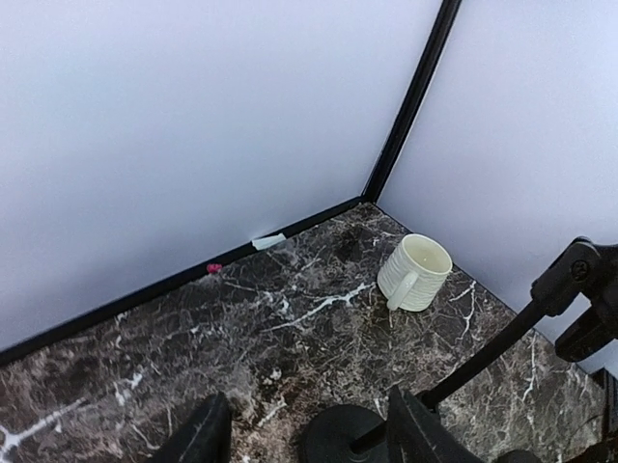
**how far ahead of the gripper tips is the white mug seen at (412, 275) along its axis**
About 0.323 m.

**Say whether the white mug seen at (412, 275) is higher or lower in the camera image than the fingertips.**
Higher.

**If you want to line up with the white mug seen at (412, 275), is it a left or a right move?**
Right.

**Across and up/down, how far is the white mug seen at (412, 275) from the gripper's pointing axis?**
0.153 m to the right and 0.149 m down.

